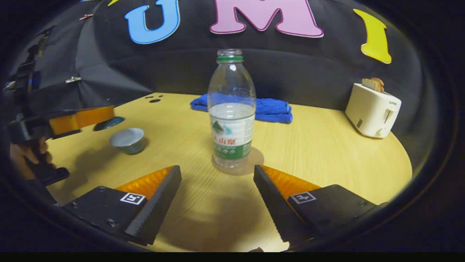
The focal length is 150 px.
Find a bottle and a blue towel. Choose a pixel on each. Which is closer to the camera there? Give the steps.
Bottle: pixel (232, 88), depth: about 16.7 cm
Blue towel: pixel (272, 109), depth: about 40.1 cm
Depths: 16.7 < 40.1
Answer: bottle
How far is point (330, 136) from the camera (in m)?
0.290
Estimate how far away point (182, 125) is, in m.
0.389
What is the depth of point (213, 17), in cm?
37.8
